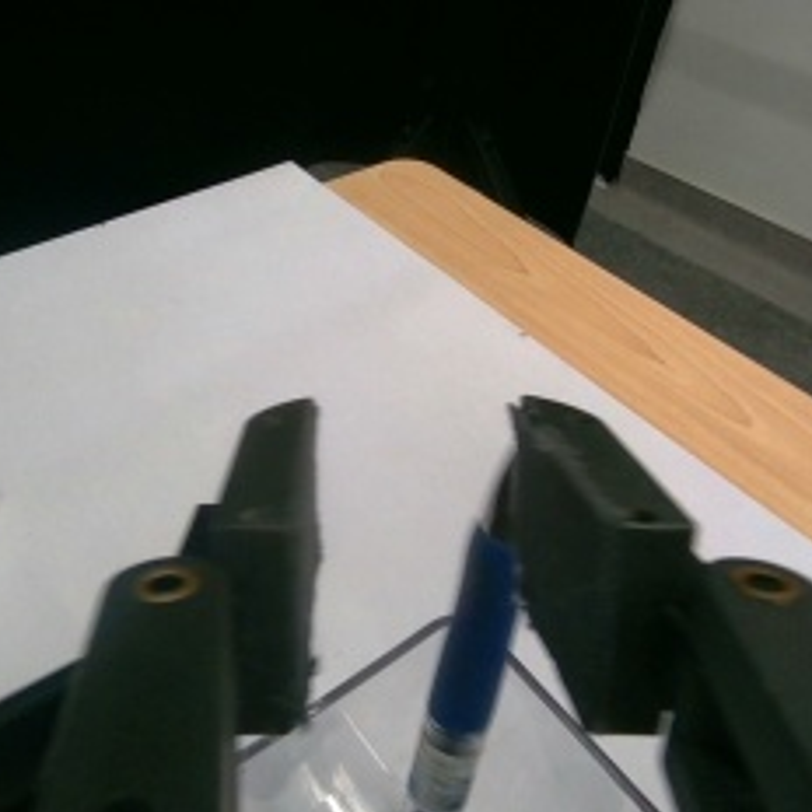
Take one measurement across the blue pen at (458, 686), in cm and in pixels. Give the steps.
Physical span ~ 1.1 cm
Edge pixels: (431, 680), (499, 697)
Span in the image = sqrt((499 - 431)**2 + (697 - 680)**2) = 70 px
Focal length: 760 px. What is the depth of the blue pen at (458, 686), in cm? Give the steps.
Distance = focal length * physical span / span in the image = 760 * 1.1 / 70 = 11.9 cm
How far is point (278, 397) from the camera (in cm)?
32.5
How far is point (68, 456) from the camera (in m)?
0.299
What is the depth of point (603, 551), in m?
0.073
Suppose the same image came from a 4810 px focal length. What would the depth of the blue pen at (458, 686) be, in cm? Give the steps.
Distance = focal length * physical span / span in the image = 4810 * 1.1 / 70 = 75.6 cm
